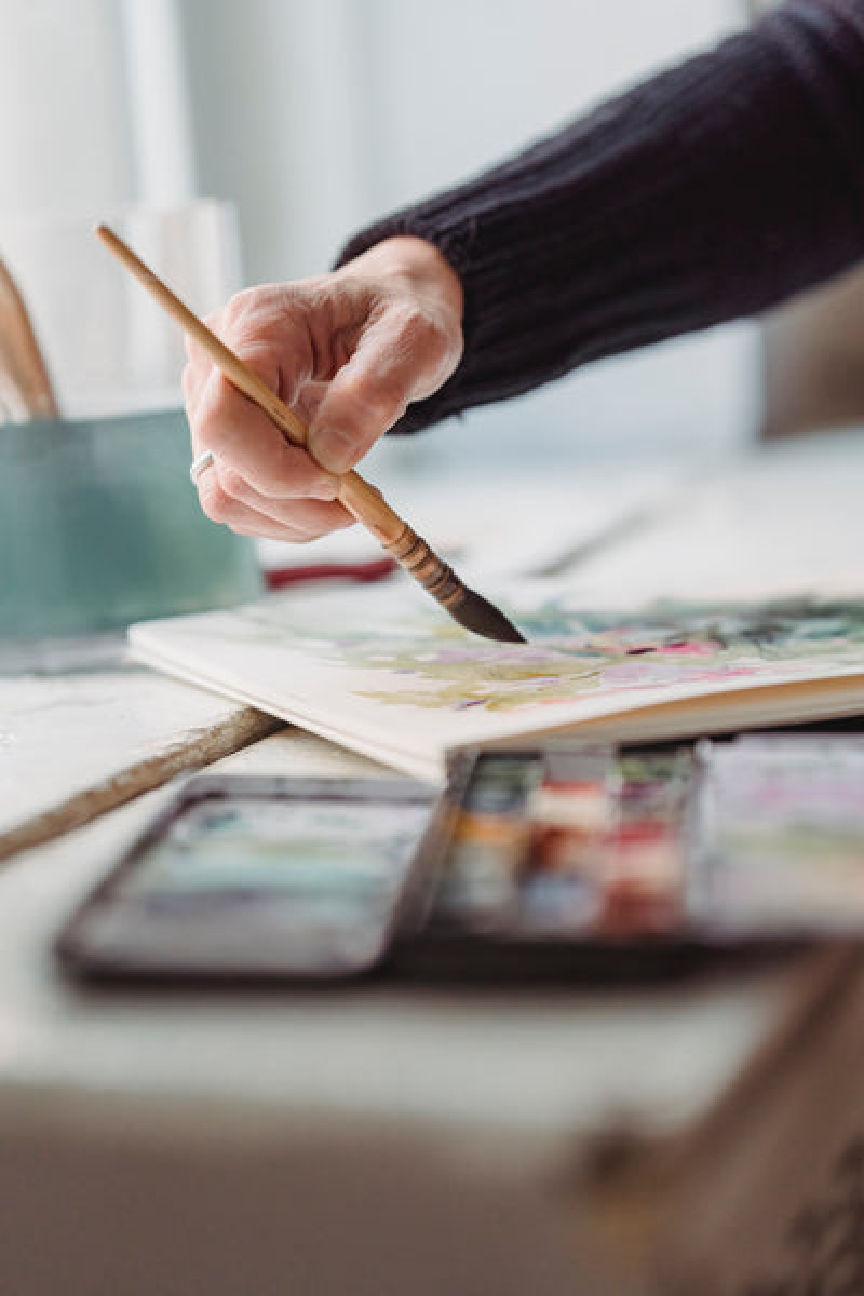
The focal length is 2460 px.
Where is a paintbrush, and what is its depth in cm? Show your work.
Position in the image: (351, 480)
Edge pixels: (96, 230), (502, 640)
Span in the image = √((502 − 96)² + (640 − 230)²) = 577 px
Real span ≈ 18.5 cm
Distance = focal length × real span / span in the image = 2460 × 18.5 / 577 = 78.9 cm
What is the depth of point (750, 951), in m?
0.570
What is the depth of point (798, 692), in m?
0.717
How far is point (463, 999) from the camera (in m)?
0.569
